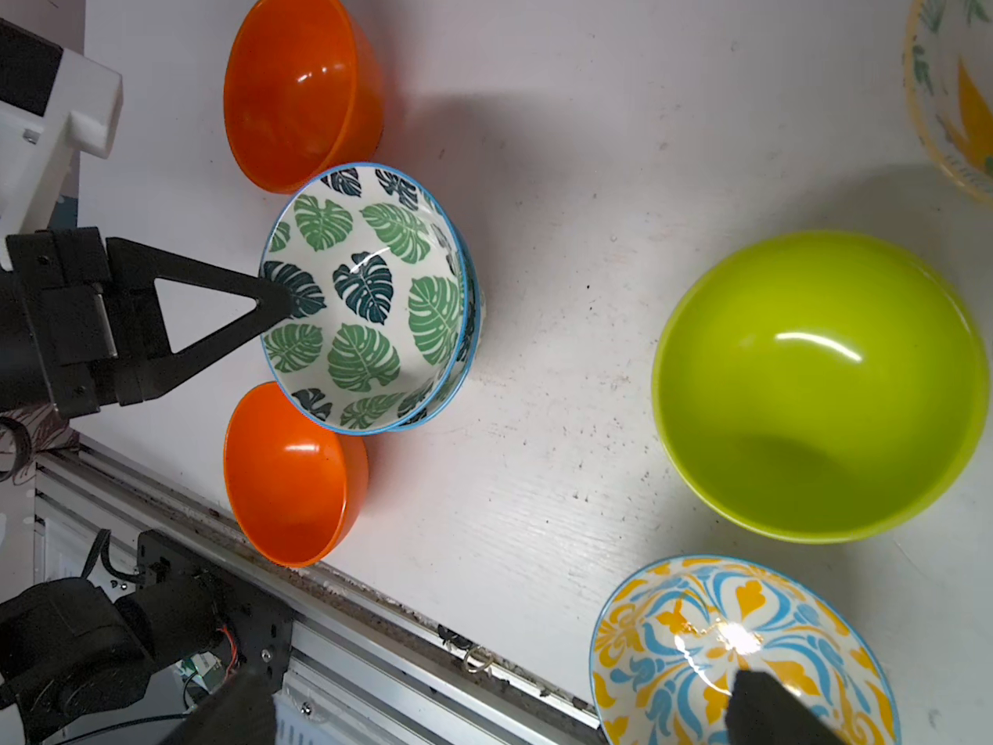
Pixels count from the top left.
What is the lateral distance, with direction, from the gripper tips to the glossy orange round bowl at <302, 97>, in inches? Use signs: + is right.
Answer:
-5.2
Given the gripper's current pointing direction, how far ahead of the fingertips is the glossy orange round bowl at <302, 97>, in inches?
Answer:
13.0
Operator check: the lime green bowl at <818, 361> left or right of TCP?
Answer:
right
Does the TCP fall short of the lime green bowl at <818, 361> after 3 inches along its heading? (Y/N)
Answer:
Y.
